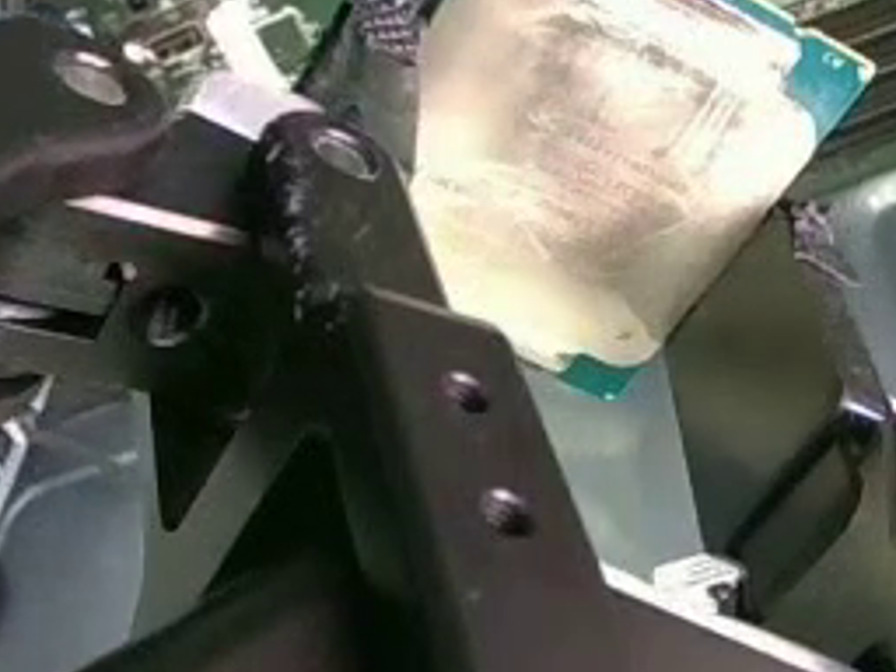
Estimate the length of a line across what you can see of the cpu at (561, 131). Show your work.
True size ≈ 4.1 cm
Endpoints: (417, 49), (745, 236)
Apparent size = √((745 - 417)² + (236 - 49)²) = 378 px
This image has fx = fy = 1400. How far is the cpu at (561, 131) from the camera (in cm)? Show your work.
Depth = focal length × true size / apparent size = 1400 × 4.1 / 378 = 15.2 cm
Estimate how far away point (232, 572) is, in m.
0.094
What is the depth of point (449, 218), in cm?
15.0
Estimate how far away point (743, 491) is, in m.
0.133
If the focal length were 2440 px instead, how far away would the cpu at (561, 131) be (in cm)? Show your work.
Depth = focal length × true size / apparent size = 2440 × 4.1 / 378 = 26.5 cm
